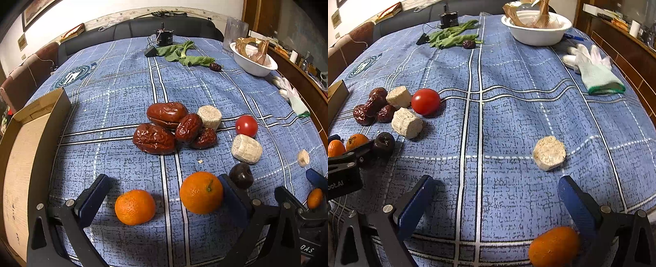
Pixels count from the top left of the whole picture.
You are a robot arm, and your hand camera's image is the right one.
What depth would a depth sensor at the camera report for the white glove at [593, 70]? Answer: ~17.5 cm
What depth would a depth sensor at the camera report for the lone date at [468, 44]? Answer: ~25.2 cm
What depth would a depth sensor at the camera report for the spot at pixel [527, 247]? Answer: ~8.0 cm
